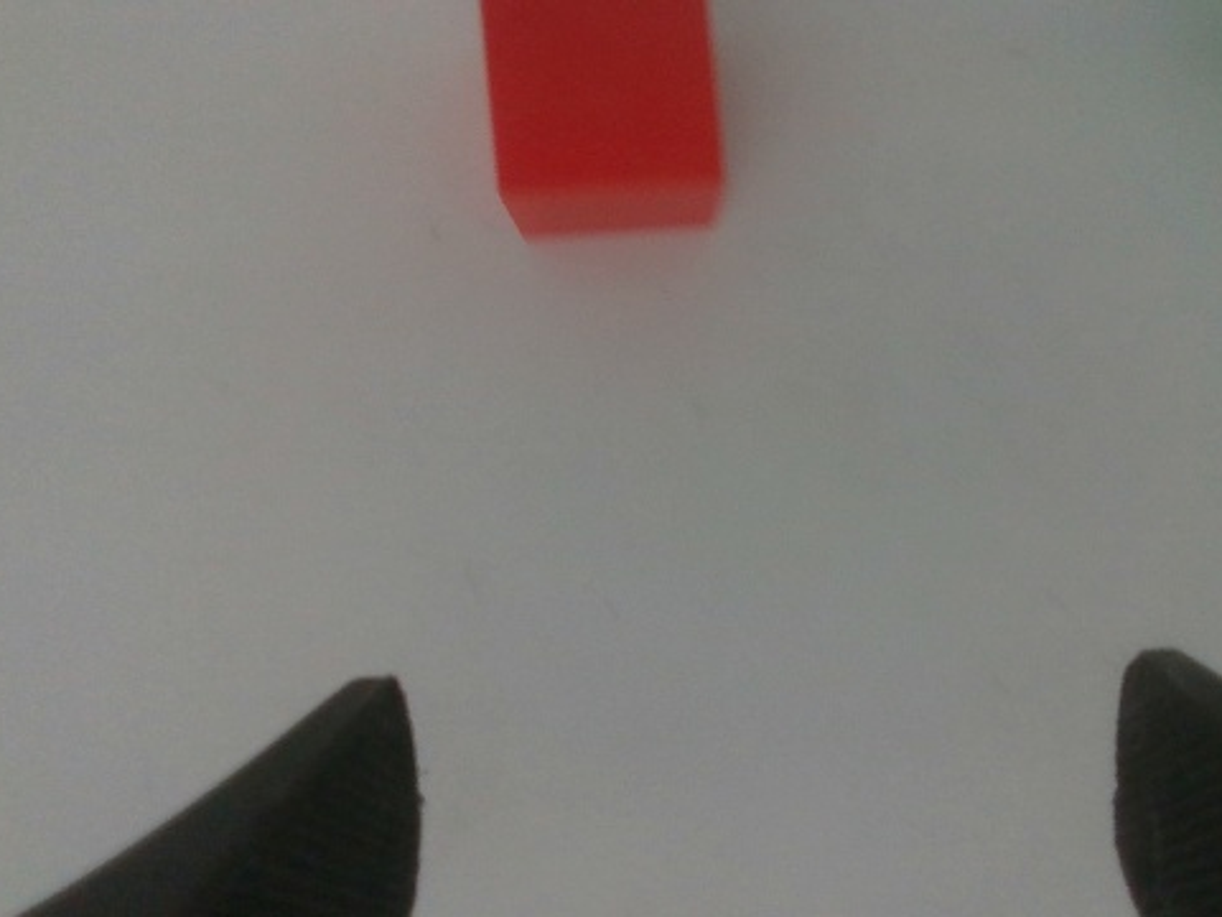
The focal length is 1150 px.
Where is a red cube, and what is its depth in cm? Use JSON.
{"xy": [604, 118], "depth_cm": 26.1}
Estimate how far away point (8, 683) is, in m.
0.29
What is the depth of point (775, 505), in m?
0.31
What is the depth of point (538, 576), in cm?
30.0
